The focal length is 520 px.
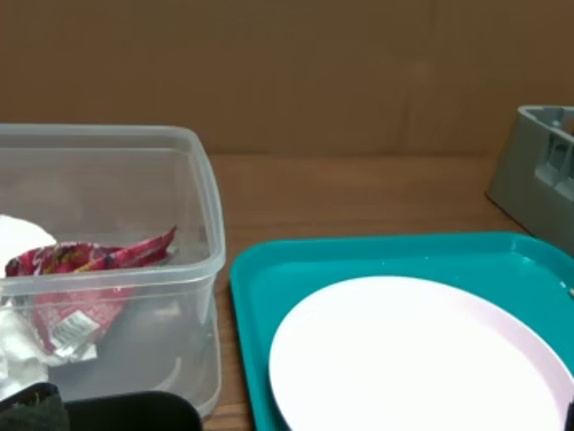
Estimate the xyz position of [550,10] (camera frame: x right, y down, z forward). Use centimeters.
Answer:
(31.5, -24.5, 60.7)

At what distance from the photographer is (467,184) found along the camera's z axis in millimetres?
609

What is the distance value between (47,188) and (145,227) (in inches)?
2.91

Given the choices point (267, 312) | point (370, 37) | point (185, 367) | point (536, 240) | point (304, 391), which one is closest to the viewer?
point (185, 367)

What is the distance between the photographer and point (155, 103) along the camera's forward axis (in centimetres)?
57.9

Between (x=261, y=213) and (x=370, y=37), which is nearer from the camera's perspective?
(x=261, y=213)

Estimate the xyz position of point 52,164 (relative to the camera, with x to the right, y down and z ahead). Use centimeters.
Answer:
(-16.3, -3.5, 37.5)

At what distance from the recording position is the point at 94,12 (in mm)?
524

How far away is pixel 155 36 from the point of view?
21.45 inches

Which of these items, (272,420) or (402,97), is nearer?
(272,420)

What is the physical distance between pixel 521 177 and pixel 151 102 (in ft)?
1.318

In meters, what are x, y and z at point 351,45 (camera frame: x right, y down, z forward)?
(0.073, -0.189, 0.585)

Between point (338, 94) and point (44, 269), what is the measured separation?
40.6 centimetres

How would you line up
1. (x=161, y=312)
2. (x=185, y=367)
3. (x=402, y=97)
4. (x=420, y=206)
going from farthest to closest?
(x=402, y=97) → (x=420, y=206) → (x=185, y=367) → (x=161, y=312)

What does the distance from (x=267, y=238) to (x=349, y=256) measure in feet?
0.248

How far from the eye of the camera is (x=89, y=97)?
56.4cm

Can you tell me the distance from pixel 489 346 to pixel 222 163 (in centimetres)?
35.9

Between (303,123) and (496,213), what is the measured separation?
0.794ft

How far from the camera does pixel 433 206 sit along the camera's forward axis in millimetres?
550

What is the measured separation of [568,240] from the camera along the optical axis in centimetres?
47.0

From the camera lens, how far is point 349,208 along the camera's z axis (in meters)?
0.529

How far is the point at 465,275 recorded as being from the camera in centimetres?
43.4

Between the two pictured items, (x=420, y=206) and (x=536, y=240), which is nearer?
(x=536, y=240)
